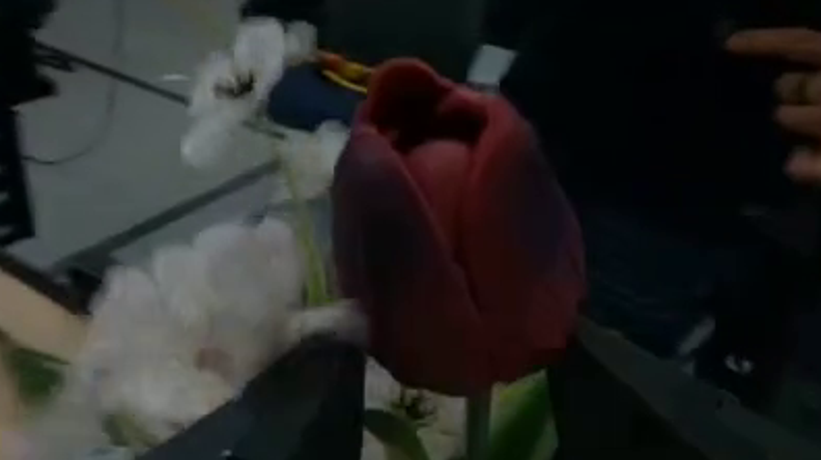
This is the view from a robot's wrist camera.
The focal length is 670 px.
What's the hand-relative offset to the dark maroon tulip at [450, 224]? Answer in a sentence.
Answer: To land the fingertips on the dark maroon tulip at [450, 224], translate the gripper 4 mm left, 25 mm up and 11 mm back.
